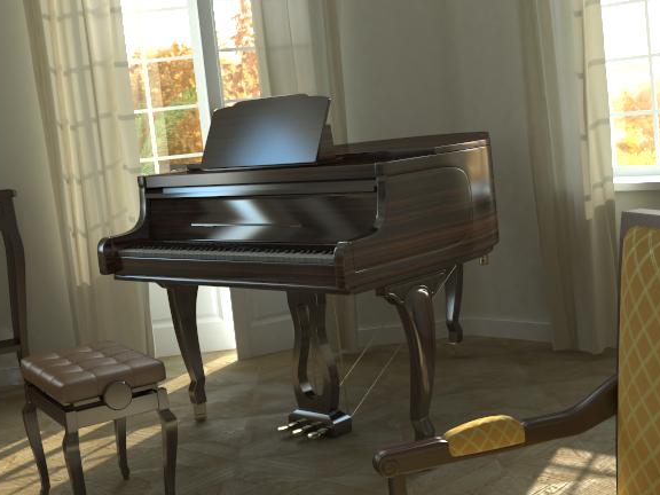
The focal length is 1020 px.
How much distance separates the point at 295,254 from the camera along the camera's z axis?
3711 mm

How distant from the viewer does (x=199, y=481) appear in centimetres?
396

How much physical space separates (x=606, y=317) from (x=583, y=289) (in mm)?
184

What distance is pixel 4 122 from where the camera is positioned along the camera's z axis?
18.8 feet

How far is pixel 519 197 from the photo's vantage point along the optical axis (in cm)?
551

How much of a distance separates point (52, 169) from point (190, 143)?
0.85m

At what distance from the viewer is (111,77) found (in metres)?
5.61

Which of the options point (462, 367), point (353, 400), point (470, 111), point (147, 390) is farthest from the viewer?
point (470, 111)

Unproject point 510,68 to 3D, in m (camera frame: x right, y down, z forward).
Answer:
(0.97, -0.97, 5.40)

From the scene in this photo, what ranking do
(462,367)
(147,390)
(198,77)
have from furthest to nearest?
(198,77), (462,367), (147,390)

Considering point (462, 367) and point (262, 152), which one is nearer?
point (262, 152)

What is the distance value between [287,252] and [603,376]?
1.82m

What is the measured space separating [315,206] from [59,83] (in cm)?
234

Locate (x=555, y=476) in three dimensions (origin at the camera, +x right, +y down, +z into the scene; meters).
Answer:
(0.79, 0.80, 3.58)

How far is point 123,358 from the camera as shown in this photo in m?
3.65

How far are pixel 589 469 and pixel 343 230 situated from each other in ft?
4.01

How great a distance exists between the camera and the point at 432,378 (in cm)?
375

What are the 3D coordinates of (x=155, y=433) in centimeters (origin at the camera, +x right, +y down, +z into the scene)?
(-78, 83, 465)

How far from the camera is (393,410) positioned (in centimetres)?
458

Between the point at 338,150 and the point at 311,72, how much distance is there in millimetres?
1258

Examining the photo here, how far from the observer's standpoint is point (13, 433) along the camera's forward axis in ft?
16.1

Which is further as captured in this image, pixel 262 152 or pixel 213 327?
pixel 213 327

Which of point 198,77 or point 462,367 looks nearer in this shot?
point 462,367
